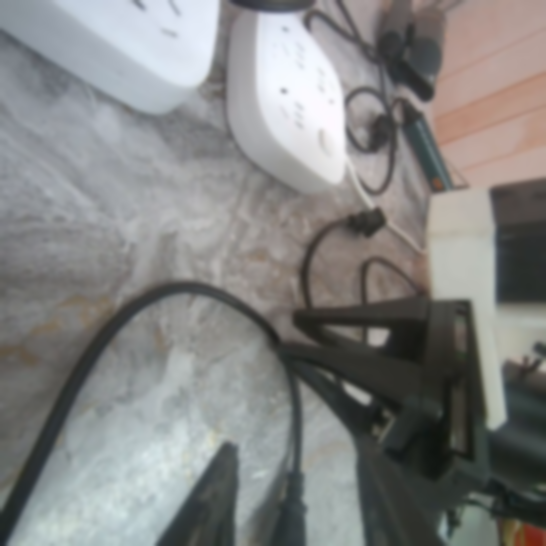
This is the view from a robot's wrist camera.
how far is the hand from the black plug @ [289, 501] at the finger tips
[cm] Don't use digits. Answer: Eleven centimetres.
